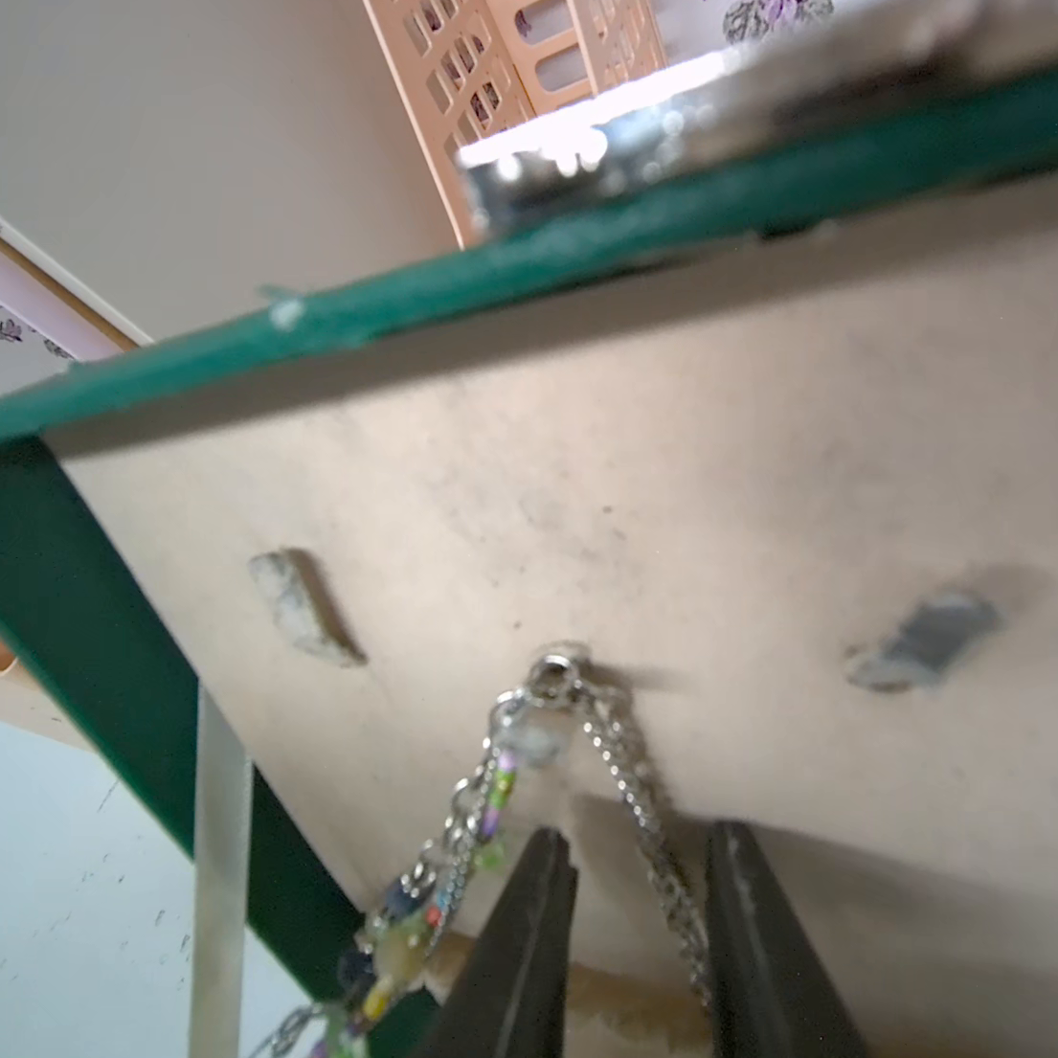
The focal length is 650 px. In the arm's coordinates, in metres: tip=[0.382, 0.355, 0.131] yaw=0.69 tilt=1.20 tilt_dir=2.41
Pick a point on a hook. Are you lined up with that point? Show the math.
Hook: pixel (558, 669)
Spot straight below the gripper: (629, 860)
Gap right in the picture ≈ 0.001 m
Gap up in the picture ≈ 0.014 m
Picture right, in the arm's axes = (cos(yaw), sin(yaw)) = (cos(0.69), sin(0.69)) = (0.771, 0.637)
Picture up, in the arm's axes = (-sin(yaw), cos(yaw)) = (-0.637, 0.771)
Move = gap right × picture right + gap up × picture up = 0.001 × (0.771, 0.637) + 0.014 × (-0.637, 0.771) = (-0.008, 0.011) m
New position = tip + move = (0.382, 0.355) + (-0.008, 0.011) = (0.374, 0.366) m
Length of the move = √((-0.008)² + 0.011²) = 0.014 m
Lined up (within 0.02 m)? 0.014 < 0.02, so yes
